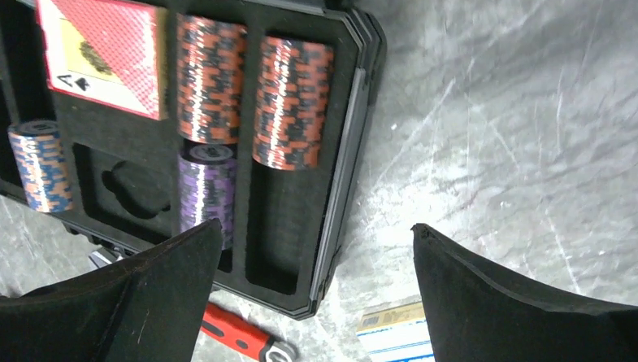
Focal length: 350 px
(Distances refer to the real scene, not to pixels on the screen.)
the spot at pixel (369, 250) to the spot at pixel (87, 224) dist	240 millimeters.
the spot at pixel (258, 49) to the spot at pixel (319, 187) dist	83 millimeters.
the spot at pixel (138, 222) to the spot at pixel (43, 341) dist	257 millimeters.
the spot at pixel (87, 224) depth beyond the spot at pixel (606, 333)	259 millimeters.
the spot at pixel (369, 250) camera distance	275 millimeters.
which nearer the spot at pixel (43, 341) vs the spot at pixel (319, 187)	The spot at pixel (43, 341).
distance from camera to the spot at pixel (258, 49)	189 millimeters.
